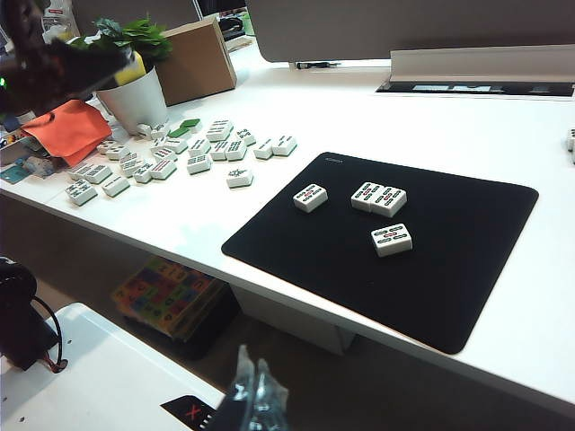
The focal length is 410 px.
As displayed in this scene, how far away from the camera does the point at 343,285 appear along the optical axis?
1.657 feet

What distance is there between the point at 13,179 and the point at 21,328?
700 millimetres

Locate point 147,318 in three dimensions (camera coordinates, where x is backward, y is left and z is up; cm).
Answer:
(-132.3, 46.7, -33.6)

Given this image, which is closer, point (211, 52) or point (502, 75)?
point (502, 75)

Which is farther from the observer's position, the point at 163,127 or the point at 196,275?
the point at 196,275

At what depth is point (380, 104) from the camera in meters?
0.868

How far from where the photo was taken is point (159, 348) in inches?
55.37

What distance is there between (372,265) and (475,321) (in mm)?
137

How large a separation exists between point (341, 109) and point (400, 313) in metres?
0.555

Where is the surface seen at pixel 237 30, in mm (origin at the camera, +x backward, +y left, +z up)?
(-1616, 217, 722)

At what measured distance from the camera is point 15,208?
251.3 centimetres

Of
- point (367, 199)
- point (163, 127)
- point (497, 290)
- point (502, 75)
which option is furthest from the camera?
point (163, 127)

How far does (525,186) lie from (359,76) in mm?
557

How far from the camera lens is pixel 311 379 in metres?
1.207

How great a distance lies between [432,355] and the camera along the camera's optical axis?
41.7cm

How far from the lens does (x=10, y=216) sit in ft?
8.137

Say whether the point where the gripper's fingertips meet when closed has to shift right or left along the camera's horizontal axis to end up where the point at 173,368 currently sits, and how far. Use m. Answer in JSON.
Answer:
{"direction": "left", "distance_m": 0.131}

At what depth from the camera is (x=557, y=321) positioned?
0.407m

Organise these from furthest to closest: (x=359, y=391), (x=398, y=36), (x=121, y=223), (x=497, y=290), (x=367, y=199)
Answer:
(x=359, y=391), (x=398, y=36), (x=121, y=223), (x=367, y=199), (x=497, y=290)

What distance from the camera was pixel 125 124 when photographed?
3.493 feet

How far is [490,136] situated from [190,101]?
80.8cm

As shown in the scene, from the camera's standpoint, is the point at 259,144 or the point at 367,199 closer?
the point at 367,199

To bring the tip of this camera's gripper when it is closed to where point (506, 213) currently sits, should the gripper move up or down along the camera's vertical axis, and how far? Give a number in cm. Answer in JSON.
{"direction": "up", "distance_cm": 3.8}

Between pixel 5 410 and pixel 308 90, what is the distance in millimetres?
858

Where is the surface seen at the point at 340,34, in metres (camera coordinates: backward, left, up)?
(-1.017, -0.119, 0.445)

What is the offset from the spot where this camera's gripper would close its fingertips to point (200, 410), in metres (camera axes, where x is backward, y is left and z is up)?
(-0.332, 0.087, -0.168)

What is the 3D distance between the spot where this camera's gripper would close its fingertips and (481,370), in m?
0.367
